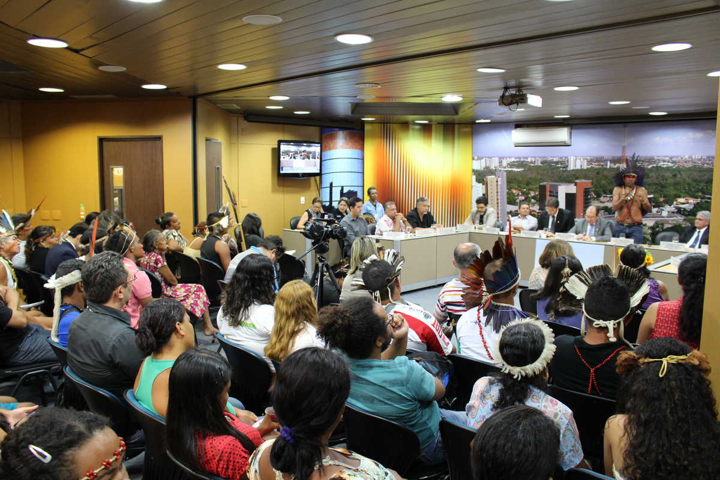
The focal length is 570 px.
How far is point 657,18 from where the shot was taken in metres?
3.38

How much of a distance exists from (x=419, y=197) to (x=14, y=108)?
24.0 ft

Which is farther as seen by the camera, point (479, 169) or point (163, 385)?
point (479, 169)

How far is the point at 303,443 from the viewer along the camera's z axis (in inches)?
58.6

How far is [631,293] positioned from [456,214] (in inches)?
365

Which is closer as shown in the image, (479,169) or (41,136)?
(41,136)

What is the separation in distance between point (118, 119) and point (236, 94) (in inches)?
69.8

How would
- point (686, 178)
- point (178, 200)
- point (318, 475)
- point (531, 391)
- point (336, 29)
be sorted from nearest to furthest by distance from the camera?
point (318, 475) < point (531, 391) < point (336, 29) < point (178, 200) < point (686, 178)

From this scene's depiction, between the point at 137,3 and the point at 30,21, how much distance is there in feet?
3.08

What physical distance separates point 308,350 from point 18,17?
319 cm

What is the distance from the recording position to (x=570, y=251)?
4.21 metres

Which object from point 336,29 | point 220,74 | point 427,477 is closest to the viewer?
point 427,477

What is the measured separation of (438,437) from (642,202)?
8176mm

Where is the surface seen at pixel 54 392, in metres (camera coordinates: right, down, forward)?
(-2.21, 1.10, 4.08)

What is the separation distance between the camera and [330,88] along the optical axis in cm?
675

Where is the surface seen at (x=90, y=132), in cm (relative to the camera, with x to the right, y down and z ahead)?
(-374, -149, 786)

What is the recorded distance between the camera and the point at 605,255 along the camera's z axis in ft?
24.5

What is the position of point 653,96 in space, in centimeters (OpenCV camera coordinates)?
(371, -181, 715)

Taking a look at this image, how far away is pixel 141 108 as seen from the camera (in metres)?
7.70

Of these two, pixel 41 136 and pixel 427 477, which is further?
pixel 41 136

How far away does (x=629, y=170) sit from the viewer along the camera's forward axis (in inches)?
393

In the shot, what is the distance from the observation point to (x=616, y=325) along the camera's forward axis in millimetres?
2504

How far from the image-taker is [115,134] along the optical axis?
7812 mm
